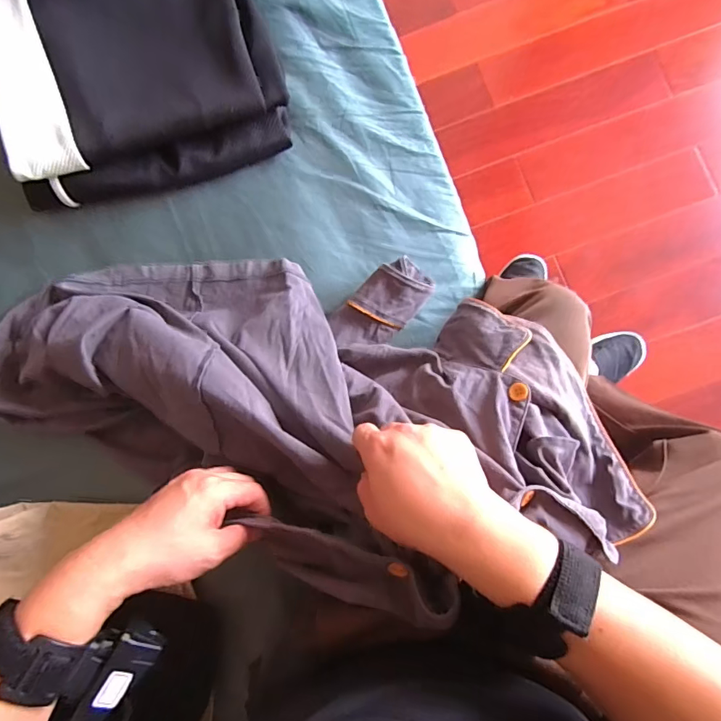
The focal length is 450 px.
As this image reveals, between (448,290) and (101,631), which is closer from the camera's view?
(101,631)

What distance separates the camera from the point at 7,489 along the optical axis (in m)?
0.49

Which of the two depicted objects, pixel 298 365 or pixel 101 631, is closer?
pixel 101 631

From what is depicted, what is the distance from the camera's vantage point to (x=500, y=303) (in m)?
0.48

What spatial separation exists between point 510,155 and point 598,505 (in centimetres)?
87.6

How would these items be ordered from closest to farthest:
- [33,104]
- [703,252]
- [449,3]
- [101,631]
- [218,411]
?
[101,631] → [218,411] → [33,104] → [703,252] → [449,3]

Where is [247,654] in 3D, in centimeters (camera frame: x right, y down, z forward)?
(-11.5, 30.1, 44.2)

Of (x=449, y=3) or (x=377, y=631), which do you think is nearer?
(x=377, y=631)

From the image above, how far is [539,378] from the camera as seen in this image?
15.32 inches

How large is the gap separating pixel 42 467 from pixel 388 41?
0.64m

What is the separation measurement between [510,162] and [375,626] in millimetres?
1008

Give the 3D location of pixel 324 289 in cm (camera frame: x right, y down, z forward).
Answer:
(-3.9, -7.4, 50.2)

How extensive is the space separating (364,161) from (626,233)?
2.324 feet

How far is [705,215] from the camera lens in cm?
96.8

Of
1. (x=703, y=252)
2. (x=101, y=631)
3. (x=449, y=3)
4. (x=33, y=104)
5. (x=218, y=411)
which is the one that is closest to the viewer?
(x=101, y=631)

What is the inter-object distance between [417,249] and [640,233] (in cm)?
70.2

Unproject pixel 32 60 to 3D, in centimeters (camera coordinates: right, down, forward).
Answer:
(-31.5, -28.6, 47.8)

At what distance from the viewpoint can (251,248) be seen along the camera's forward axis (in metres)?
0.52

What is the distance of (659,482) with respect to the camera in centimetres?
46.9

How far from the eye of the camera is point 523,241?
100.7 cm

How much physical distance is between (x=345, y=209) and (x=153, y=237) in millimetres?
214

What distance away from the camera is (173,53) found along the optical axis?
19.00 inches

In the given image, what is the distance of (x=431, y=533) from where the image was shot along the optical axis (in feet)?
0.87
